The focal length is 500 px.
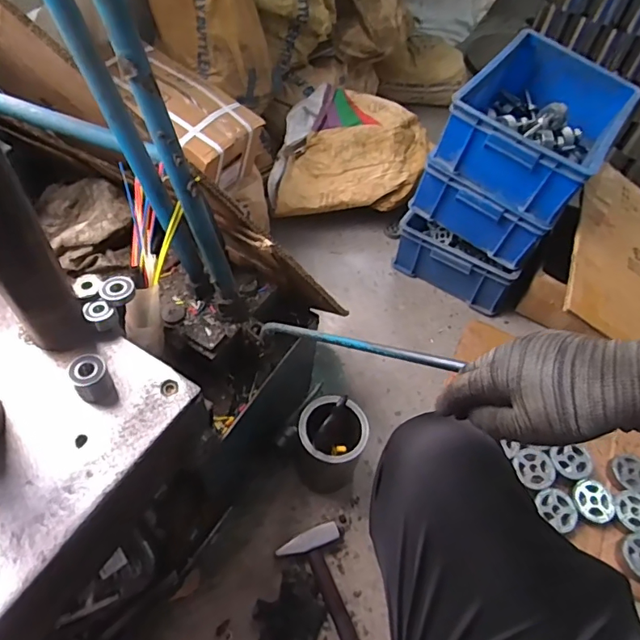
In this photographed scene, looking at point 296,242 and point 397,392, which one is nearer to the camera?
point 397,392

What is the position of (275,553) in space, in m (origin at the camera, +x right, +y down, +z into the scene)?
(-0.078, 0.414, 0.881)

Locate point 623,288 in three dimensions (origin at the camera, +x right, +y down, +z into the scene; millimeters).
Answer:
(628, -66, 1031)

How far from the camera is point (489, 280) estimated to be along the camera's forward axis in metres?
1.174

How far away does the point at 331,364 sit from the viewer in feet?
3.624

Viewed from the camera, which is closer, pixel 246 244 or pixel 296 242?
pixel 246 244

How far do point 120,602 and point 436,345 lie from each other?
0.828m

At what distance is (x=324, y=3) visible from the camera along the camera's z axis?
1.333 m

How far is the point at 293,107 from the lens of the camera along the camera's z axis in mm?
1428

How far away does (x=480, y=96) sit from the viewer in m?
1.048

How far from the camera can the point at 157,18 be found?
1.138 meters

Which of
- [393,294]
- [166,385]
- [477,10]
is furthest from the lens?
[477,10]

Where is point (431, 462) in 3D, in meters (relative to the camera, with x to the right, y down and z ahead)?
(0.112, 0.143, 0.501)

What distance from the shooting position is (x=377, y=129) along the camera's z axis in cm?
134.5

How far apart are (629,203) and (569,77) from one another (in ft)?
1.048

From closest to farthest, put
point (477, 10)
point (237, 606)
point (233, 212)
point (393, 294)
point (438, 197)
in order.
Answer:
point (233, 212) < point (237, 606) < point (438, 197) < point (393, 294) < point (477, 10)

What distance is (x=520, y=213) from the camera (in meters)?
1.025

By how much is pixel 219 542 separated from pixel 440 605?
1.683 feet

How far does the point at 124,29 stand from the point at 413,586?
1.921 feet

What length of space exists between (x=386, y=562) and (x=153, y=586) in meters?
0.473

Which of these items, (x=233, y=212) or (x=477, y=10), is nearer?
(x=233, y=212)

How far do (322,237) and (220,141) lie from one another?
1.508 ft

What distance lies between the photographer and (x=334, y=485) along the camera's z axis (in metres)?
0.972
